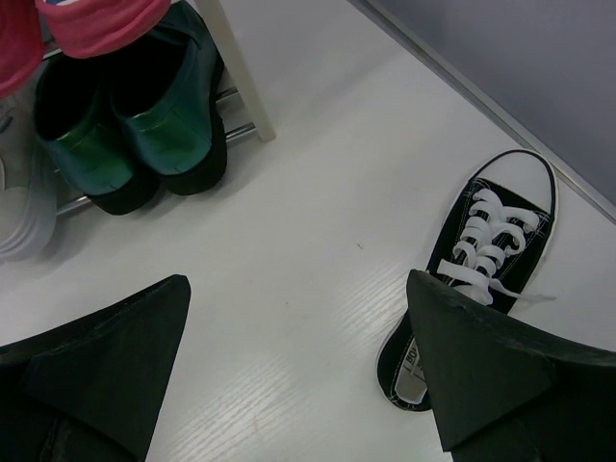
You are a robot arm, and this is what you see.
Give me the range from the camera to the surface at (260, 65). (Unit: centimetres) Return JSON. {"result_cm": 47.7}
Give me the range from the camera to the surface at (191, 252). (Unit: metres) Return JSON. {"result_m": 0.402}
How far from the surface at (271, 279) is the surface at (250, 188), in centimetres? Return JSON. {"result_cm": 10.7}
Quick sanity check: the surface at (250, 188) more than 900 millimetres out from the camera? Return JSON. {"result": false}
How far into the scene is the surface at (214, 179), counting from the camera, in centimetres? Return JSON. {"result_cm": 38.5}
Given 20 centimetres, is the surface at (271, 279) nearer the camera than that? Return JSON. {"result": false}
